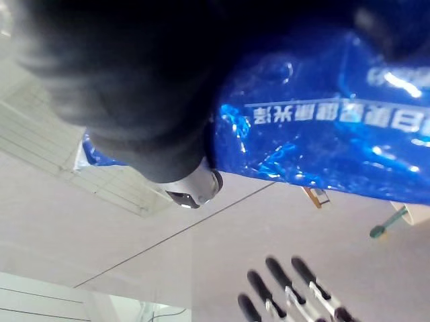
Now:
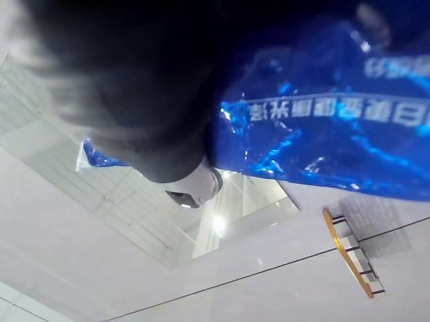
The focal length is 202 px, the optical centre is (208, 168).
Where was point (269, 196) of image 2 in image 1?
hidden
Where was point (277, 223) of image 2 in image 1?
hidden
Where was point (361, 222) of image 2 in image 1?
hidden
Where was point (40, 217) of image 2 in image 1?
out of view
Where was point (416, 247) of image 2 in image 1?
hidden
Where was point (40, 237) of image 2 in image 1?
[4, 208]
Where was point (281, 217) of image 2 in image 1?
hidden
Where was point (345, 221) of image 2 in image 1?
hidden
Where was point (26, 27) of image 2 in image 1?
on the gripper
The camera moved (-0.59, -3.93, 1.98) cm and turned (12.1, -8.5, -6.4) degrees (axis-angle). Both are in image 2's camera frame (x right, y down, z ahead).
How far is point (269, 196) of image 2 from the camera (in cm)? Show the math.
Match in image 1: hidden, so can't triangulate
Estimated depth ~ 62.1 cm
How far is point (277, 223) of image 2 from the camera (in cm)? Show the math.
Match in image 1: hidden, so can't triangulate
Estimated depth ~ 67.2 cm
